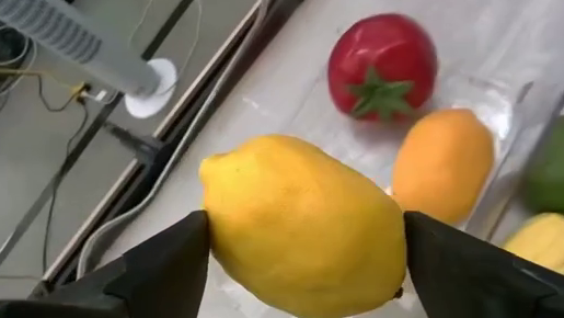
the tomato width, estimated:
6.4 centimetres
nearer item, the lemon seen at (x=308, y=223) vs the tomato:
the lemon
